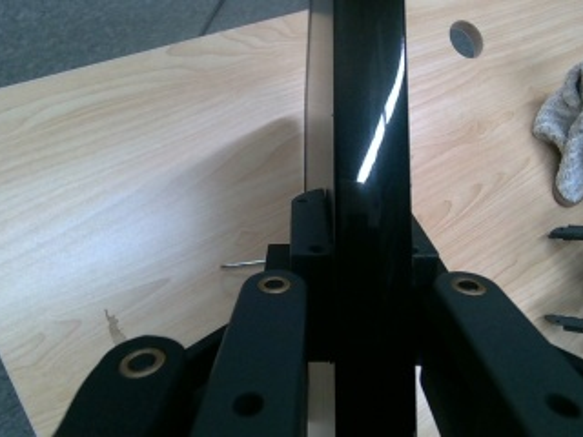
1. Which is at less depth: pixel column 239, row 24 or pixel column 126, row 286? Format: JSON
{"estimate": "pixel column 126, row 286"}
2. camera to pixel column 538, row 321 distance pls
Measure in inches. Format: JSON
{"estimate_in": 16.8}
3. How far back from the lens is pixel column 401, row 95? Measure in inches. Format: JSON
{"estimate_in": 3.0}
4. What's the depth to pixel column 423, row 84? Measure in inches. Format: JSON
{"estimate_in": 17.2}
